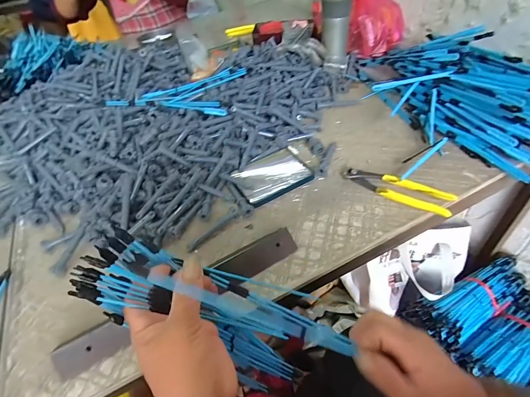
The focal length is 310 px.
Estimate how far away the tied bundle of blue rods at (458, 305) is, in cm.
75.8
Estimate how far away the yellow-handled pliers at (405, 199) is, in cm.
49.3
